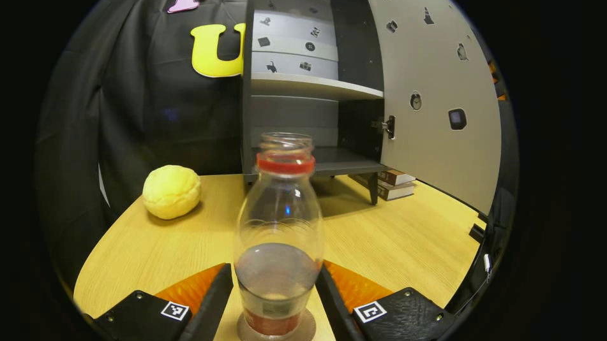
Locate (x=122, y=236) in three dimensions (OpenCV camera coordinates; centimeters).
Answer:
(-36.8, 16.3, 27.3)

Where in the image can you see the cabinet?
(307, 76)

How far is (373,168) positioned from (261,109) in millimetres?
384

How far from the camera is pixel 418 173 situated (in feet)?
1.25

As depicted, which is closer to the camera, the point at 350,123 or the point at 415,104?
the point at 415,104

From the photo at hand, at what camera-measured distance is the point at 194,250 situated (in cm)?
29.7

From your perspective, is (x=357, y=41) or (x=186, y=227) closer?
(x=186, y=227)

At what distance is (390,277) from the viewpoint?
0.875 ft

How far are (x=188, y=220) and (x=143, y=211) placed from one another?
0.15 m

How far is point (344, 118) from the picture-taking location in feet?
2.12

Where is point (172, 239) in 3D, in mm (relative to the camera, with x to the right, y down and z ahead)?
(-249, 157, 312)

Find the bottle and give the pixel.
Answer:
(279,242)

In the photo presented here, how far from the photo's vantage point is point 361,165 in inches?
17.58

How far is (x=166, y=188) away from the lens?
1.148 feet

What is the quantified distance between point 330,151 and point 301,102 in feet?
0.68

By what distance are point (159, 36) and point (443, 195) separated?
1.35m

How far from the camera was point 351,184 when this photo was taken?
70.4cm

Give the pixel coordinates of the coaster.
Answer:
(276, 340)

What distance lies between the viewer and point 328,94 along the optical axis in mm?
508
